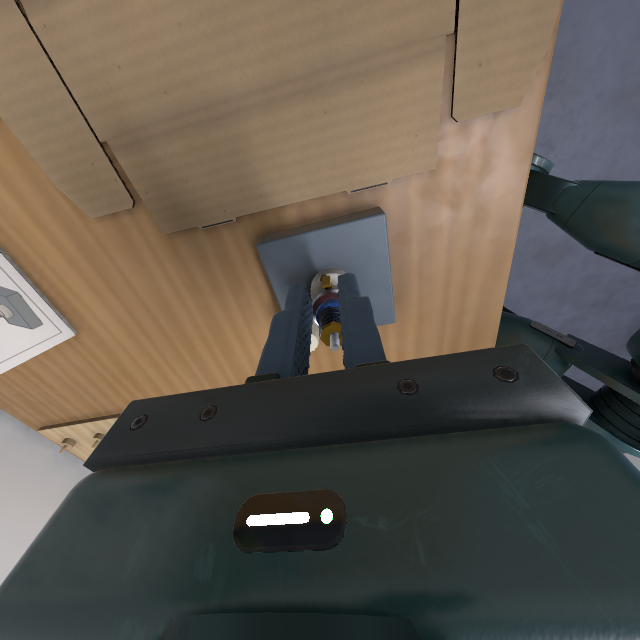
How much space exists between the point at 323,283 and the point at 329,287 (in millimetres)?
12

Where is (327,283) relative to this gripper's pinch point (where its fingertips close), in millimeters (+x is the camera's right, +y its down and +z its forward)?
(2, -8, 18)

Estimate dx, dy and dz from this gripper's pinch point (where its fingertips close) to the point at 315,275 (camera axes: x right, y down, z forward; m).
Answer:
(-0.007, -0.020, 0.056)

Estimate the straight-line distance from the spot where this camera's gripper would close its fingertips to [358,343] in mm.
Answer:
66

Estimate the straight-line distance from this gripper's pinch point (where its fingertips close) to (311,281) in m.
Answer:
0.062

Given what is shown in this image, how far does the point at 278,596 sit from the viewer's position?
3.5cm

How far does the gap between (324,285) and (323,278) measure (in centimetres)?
1.1

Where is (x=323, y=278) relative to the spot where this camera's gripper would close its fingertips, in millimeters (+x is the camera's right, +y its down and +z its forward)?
(0, -13, 25)

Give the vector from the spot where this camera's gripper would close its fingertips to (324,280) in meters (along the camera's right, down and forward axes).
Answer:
(0.000, -0.011, 0.023)

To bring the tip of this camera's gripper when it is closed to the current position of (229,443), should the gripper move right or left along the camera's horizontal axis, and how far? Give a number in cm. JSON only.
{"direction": "left", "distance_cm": 2.3}

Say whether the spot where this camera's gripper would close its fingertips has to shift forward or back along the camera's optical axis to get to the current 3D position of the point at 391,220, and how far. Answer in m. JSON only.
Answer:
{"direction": "forward", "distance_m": 0.055}

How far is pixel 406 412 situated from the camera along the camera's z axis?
53 millimetres

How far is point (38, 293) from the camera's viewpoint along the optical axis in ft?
0.818

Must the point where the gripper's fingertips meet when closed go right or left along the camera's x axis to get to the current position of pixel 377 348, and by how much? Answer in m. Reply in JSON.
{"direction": "right", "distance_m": 0.017}

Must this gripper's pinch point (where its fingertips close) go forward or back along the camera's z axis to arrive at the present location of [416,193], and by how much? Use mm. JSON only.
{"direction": "forward", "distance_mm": 43}

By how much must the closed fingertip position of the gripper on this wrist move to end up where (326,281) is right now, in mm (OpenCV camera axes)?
(2, -10, 21)

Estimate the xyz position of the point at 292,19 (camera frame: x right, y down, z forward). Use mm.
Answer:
(-15, -169, 142)

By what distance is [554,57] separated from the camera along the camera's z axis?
709 mm

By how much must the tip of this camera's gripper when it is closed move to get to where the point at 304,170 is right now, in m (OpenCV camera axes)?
(-0.014, -0.093, 0.033)
